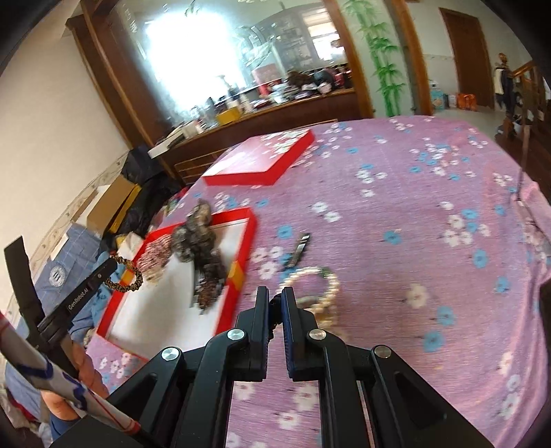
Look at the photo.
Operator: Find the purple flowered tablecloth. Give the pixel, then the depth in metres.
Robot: (413,206), 0.254 meters
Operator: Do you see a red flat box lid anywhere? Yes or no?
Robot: yes
